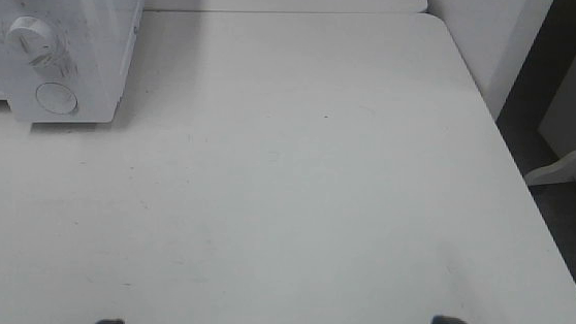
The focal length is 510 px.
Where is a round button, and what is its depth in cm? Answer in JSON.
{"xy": [57, 99], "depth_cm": 48.6}
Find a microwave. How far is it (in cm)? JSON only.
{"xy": [51, 55], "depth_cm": 43.4}
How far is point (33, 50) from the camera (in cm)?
42.7
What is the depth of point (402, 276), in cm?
42.5
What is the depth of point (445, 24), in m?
0.686
